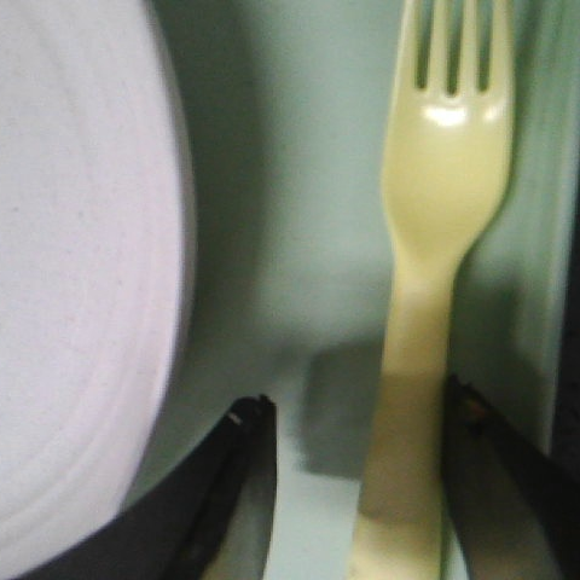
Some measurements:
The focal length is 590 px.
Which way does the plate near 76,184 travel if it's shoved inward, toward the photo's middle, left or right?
right

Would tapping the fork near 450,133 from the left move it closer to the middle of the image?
no

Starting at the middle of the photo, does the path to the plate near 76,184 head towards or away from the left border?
towards

